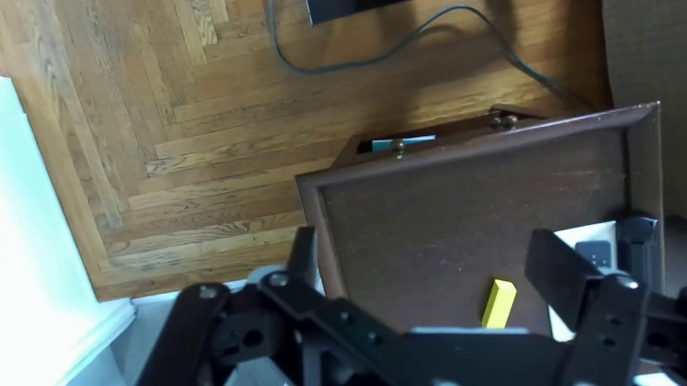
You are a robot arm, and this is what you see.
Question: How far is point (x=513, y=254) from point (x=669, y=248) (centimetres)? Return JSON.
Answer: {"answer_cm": 57.8}

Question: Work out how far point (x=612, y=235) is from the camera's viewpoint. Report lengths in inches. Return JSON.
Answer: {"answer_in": 22.9}

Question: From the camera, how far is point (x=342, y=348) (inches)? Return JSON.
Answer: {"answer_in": 3.3}

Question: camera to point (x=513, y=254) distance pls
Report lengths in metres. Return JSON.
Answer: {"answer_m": 0.617}

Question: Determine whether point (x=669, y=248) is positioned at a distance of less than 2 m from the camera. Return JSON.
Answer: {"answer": true}

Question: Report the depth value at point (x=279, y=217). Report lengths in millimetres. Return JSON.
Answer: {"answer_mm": 1362}

